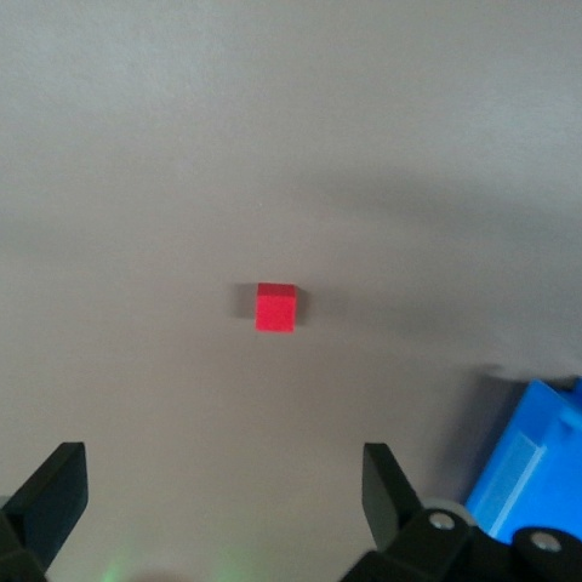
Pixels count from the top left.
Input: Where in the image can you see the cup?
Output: not found
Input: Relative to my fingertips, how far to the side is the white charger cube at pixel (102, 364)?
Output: not found
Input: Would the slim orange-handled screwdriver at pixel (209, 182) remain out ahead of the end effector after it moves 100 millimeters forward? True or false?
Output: no slim orange-handled screwdriver in view
